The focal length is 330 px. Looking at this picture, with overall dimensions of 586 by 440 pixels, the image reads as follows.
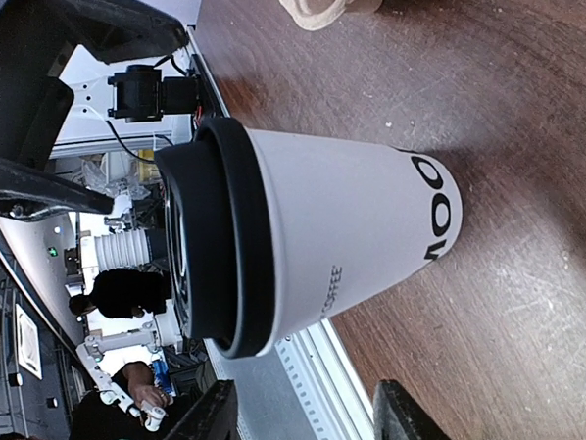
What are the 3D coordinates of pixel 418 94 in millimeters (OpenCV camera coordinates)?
(68, -68, 162)

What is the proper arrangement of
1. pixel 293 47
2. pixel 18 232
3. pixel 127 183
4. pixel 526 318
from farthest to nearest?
pixel 18 232, pixel 127 183, pixel 293 47, pixel 526 318

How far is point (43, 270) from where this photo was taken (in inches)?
171.47

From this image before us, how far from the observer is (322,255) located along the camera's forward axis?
100 mm

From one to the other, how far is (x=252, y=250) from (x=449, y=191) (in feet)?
0.339

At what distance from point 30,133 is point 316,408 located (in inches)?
13.10

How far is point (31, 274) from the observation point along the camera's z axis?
3.960m

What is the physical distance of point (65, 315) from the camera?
16.304 ft

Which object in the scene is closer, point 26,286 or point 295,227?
point 295,227

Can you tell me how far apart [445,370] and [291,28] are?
288 mm

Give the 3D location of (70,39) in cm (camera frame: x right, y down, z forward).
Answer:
(-10.8, -8.7, 11.9)

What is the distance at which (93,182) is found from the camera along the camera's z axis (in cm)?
92.2

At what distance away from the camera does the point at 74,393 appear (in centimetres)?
450.5

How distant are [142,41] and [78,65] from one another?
608mm

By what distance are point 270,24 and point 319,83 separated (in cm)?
11.2

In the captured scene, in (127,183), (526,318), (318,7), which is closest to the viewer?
(526,318)

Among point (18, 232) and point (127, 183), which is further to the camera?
point (18, 232)

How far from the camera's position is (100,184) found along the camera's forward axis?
934 millimetres

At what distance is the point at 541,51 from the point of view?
9.9 cm

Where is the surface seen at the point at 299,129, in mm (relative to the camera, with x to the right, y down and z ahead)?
(5, -75, 272)

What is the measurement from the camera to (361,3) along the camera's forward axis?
6.21 inches

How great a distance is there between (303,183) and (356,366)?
0.647 feet

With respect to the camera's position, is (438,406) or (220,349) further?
(438,406)
